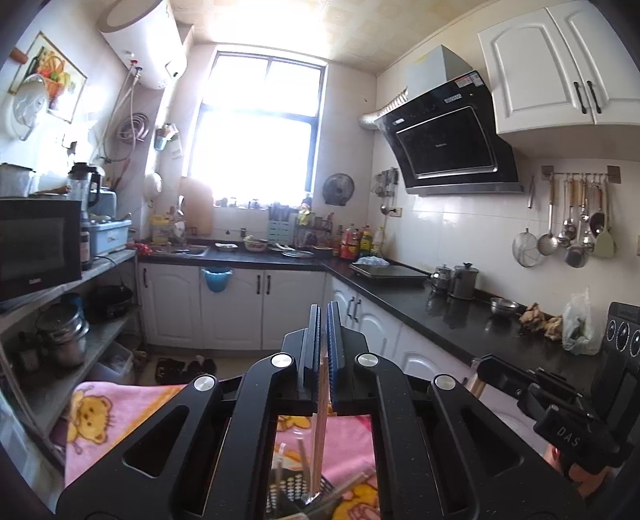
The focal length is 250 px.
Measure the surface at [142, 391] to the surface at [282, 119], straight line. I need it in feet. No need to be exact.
7 feet

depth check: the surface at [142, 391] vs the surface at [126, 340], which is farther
the surface at [126, 340]

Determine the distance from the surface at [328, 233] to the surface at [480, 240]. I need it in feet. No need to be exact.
4 feet

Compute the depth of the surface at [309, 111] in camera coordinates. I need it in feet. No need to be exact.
7 feet

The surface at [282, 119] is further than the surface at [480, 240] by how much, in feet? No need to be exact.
3 feet

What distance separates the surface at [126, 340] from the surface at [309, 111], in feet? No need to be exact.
8 feet

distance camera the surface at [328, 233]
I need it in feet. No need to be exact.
7 feet

